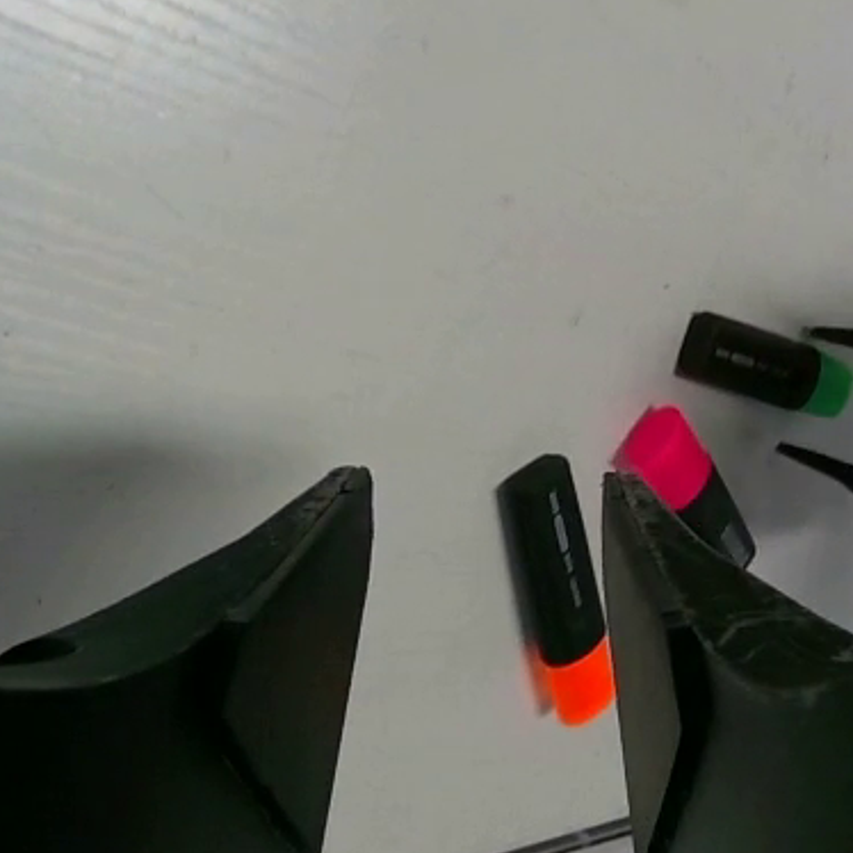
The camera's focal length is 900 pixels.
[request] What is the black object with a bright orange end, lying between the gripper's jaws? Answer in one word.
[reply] Highlighter
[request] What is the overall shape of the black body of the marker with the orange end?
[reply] Elongated, with a slanted end
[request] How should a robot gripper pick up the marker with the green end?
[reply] Close the jaws gently across its narrow sides near the middle of the body.
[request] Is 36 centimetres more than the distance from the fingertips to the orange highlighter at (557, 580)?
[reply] yes
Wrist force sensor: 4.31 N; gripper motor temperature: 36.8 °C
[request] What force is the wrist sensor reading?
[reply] The wrist force sensor is reading 4.31 N.
